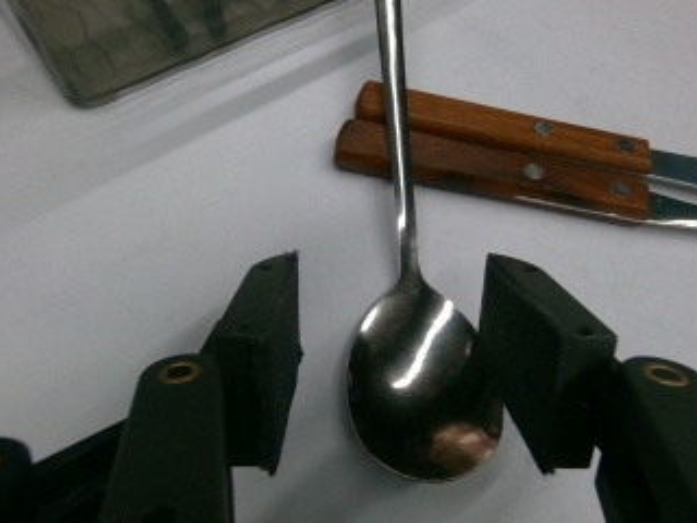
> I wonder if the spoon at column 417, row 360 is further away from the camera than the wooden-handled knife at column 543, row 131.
No.
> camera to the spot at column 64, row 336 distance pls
It's about 12.2 centimetres away.
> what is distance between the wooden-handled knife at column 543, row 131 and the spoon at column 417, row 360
I'd say 9.5 centimetres.
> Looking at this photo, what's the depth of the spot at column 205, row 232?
It's 14.0 centimetres away.
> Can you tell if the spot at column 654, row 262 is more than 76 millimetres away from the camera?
Yes.
